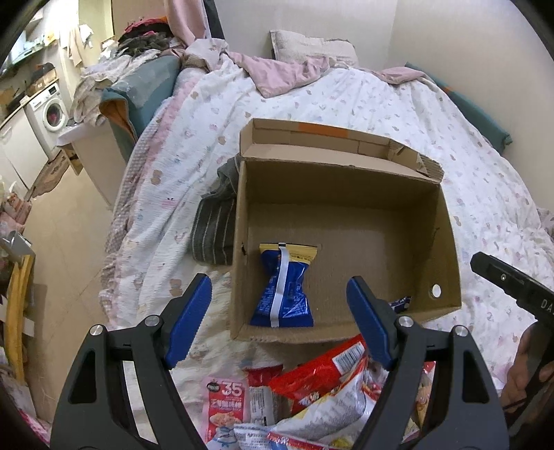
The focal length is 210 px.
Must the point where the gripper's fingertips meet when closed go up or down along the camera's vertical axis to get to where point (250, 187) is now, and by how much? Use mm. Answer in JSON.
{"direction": "up", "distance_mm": 80}

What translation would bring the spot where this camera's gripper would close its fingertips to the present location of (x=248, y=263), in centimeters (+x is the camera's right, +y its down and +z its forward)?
(-4.0, 2.1, 15.1)

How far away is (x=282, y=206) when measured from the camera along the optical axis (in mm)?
319

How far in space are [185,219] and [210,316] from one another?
165mm

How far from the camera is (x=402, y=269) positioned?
0.297m

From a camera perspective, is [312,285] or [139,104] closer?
[312,285]

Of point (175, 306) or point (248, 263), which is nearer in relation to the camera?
point (175, 306)

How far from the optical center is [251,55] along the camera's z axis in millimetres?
1143

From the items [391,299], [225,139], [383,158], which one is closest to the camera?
[391,299]

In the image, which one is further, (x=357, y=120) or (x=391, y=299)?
(x=357, y=120)

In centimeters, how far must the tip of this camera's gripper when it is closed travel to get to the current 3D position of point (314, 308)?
16.1

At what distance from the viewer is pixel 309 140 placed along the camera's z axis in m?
0.385

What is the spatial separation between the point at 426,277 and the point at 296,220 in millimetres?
226

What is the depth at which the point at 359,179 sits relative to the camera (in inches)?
9.95

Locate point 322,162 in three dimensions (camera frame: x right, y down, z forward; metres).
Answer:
(0.050, -0.067, 0.230)

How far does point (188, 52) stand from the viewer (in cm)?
51.7

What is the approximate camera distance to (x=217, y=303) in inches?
10.15

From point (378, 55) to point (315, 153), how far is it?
5.709 ft

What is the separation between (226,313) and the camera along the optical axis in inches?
9.88

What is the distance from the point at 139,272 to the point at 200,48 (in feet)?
2.496

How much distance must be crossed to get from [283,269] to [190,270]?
0.462ft

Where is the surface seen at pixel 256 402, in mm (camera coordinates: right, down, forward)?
(-25, 203, 176)

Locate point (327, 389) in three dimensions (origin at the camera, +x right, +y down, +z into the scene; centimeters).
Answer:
(4.7, 16.0, 15.4)

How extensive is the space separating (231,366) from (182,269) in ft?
0.500

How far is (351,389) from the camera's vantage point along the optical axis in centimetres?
12.3

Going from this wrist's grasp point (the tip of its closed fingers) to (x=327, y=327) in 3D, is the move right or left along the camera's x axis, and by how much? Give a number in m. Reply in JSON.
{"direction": "right", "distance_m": 0.059}

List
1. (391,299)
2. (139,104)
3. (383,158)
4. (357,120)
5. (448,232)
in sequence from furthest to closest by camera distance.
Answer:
(357,120), (383,158), (139,104), (391,299), (448,232)
